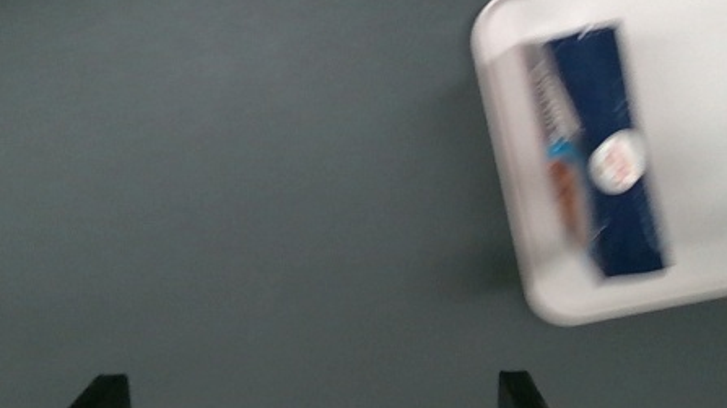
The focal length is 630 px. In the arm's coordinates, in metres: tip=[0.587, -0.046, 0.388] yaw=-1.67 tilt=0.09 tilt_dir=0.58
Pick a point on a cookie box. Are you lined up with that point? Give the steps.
Cookie box: pixel (604, 173)
Where the gripper would land: (361, 204)
Error right in the picture ≈ 0.143 m
Error up in the picture ≈ 0.030 m
Picture right, in the arm's axes = (cos(yaw), sin(yaw)) = (cos(-1.67), sin(-1.67)) = (-0.099, -0.995)
Picture up, in the arm's axes = (-sin(yaw), cos(yaw)) = (0.995, -0.099)
Move = error right · picture right + error up · picture up = 0.143 · (-0.099, -0.995) + 0.030 · (0.995, -0.099) = (0.016, -0.145) m
Goal = tip + move = (0.587, -0.046) + (0.016, -0.145) = (0.603, -0.191) m
Length of the move = √(0.016² + (-0.145)²) = 0.146 m
Lined up (within 0.02 m)? 0.146 ≥ 0.02, so no
